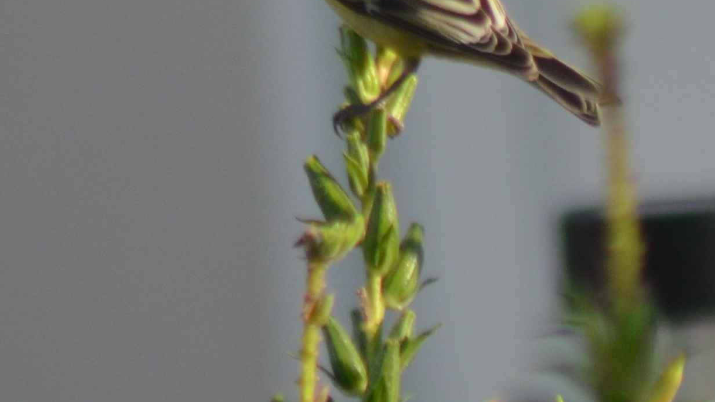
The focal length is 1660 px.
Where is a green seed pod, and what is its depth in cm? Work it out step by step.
Position in the image: (382, 231)
Opposite edges: (378, 274), (385, 181)
Span in the image = √((385 - 378)² + (274 - 181)²) = 93 px
Physical span ≈ 2.3 cm
Depth = focal length · physical span / span in the image = 1660 · 2.3 / 93 = 41.1 cm
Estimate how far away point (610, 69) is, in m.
0.39
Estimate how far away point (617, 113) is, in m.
0.39
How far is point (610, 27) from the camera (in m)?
0.40
